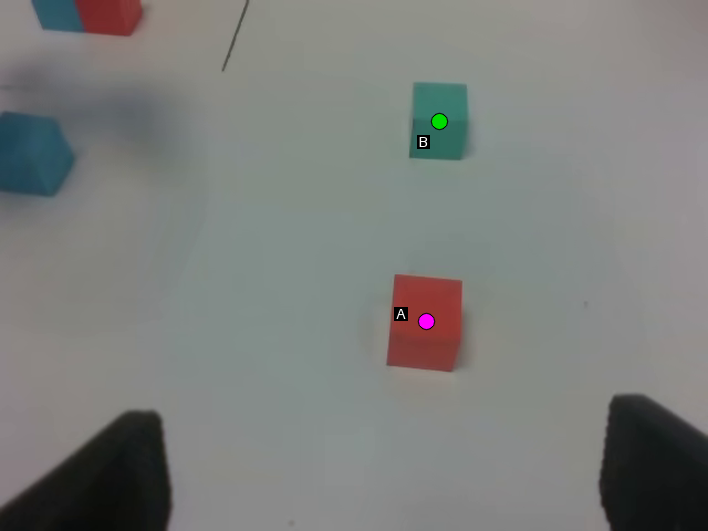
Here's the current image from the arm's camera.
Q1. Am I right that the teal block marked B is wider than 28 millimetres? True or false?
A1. True

